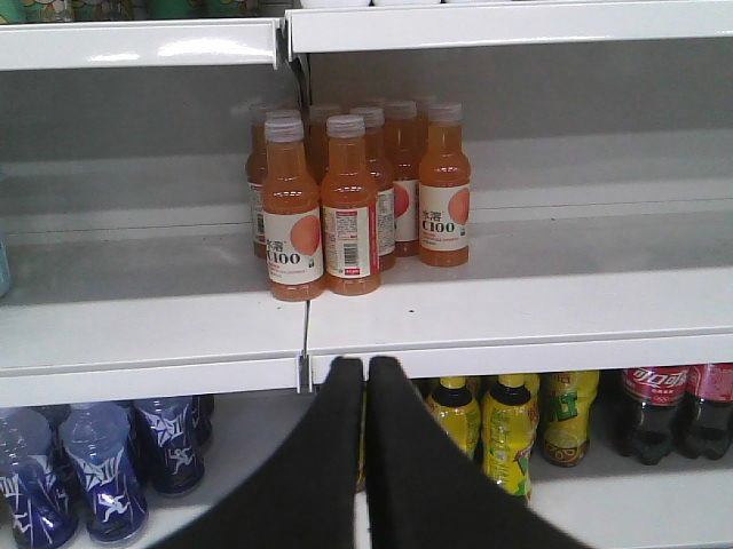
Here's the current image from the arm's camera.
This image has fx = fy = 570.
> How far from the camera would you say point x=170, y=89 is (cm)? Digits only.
77.6
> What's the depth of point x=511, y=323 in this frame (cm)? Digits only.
58.3
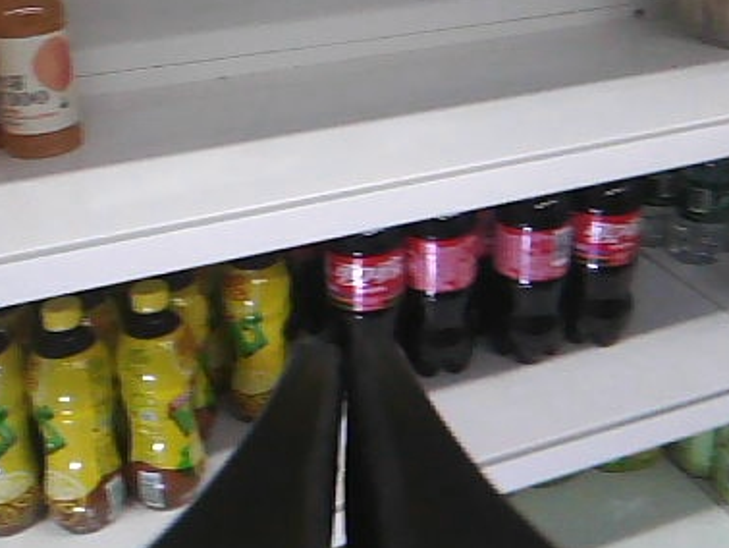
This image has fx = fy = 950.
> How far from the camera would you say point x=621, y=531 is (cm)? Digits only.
118.4
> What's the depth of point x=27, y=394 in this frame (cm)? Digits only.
79.3
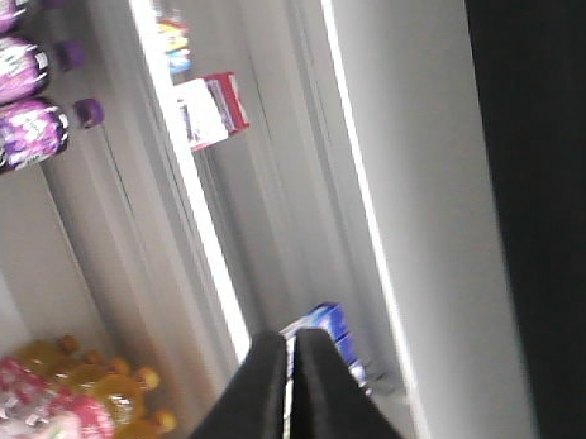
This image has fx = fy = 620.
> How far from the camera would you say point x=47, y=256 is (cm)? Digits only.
102.7
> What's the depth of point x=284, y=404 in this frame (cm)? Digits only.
9.0
